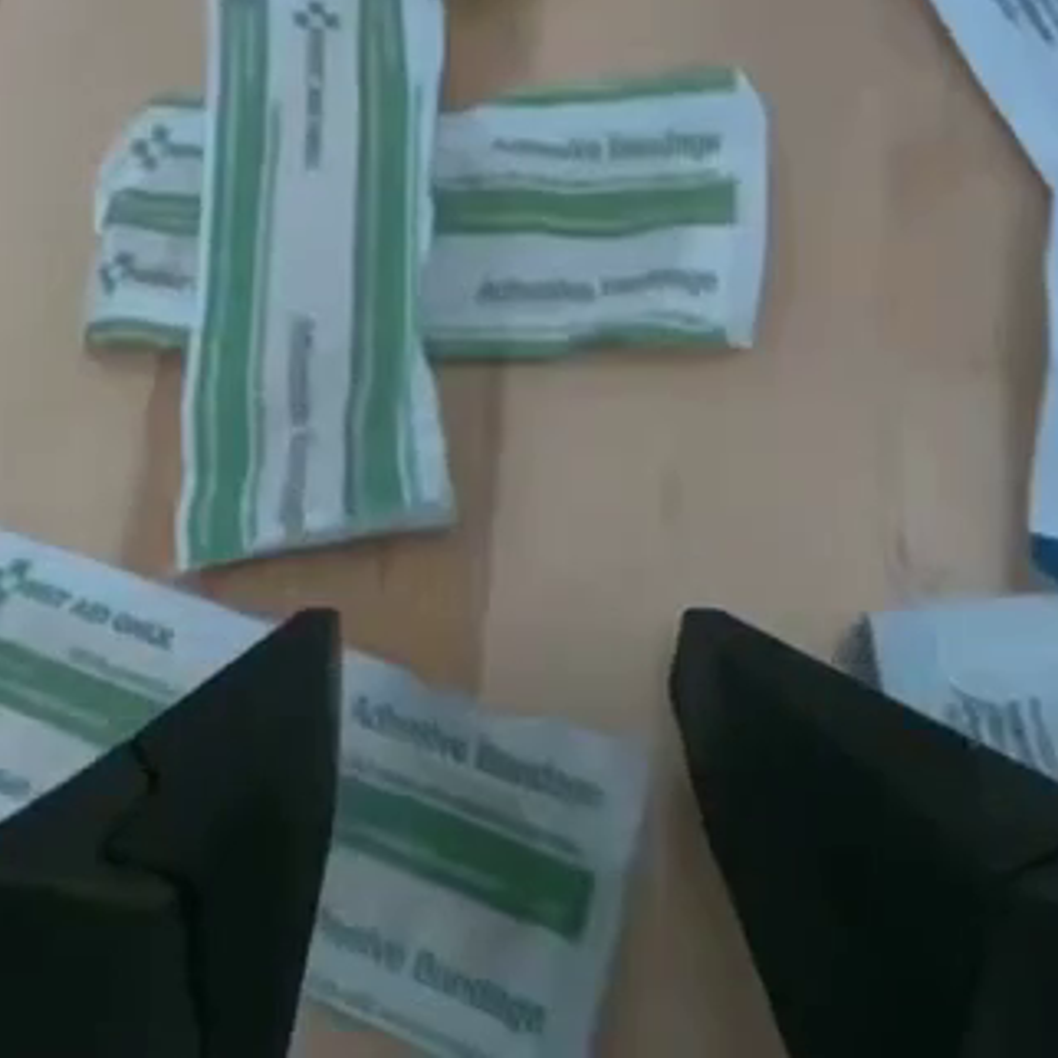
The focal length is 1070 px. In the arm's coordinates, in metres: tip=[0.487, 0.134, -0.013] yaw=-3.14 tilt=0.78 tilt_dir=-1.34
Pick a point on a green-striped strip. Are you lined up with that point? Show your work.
Green-striped strip: at (399, 829)
Where the gripper would land if it went straight down: (515, 649)
Gap right in the picture ≈ -0.011 m
Gap up in the picture ≈ -0.017 m
Picture right, in the arm's axes = (cos(yaw), sin(yaw)) = (cos(-3.14), sin(-3.14)) = (-1.000, -0.002)
Picture up, in the arm's axes = (-sin(yaw), cos(yaw)) = (0.002, -1.000)
Move = gap right * picture right + gap up * picture up = -0.011 * (-1.000, -0.002) + (-0.017) * (0.002, -1.000) = (0.011, 0.017) m
New position = tip + move = (0.487, 0.134) + (0.011, 0.017) = (0.498, 0.151) m
Distance to move = sqrt(0.011^2 + 0.017^2) = 0.02025 m
Lined up (within 0.02 m)? 0.02025 >= 0.02, so no
